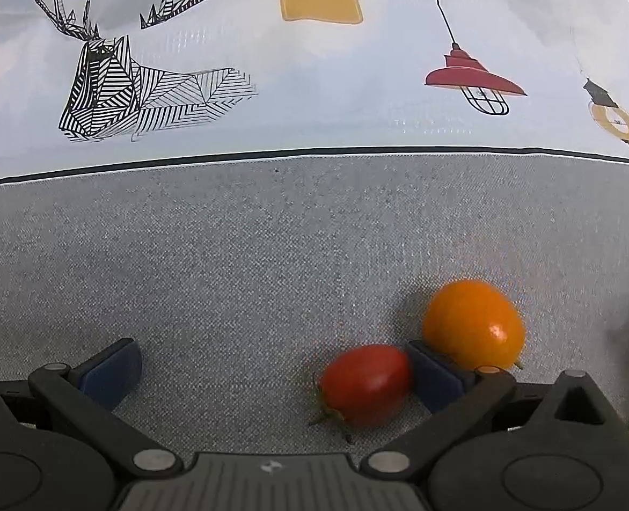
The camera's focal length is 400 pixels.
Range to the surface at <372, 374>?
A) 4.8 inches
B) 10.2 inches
A
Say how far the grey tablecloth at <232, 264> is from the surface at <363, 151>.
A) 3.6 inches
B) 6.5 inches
A
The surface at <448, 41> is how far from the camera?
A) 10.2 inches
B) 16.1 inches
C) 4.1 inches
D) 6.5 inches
A
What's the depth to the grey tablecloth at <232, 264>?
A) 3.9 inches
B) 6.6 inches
B
